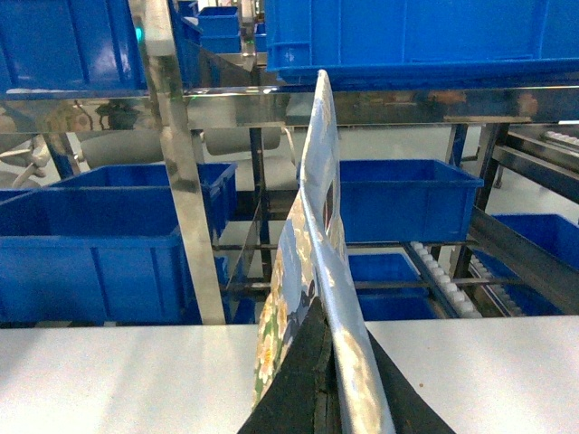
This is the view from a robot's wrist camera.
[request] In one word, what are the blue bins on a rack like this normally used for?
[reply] Storage
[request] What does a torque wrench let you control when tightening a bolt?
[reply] How tightly it's turned
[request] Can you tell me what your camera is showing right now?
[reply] A gripper finger reaches up over a pale tabletop, with blue bins on a metal rack behind it.
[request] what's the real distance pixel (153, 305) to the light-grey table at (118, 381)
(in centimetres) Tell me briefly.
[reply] Somewhere around 15.9 cm.
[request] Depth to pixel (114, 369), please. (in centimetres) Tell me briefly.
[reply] 50.3 cm, roughly.
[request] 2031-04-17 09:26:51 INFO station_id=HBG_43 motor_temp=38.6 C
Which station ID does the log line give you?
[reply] The station ID is HBG_43.
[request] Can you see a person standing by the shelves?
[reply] No, there is nobody in view.
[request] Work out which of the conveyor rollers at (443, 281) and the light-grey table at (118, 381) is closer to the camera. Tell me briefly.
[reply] The light-grey table, it seems.
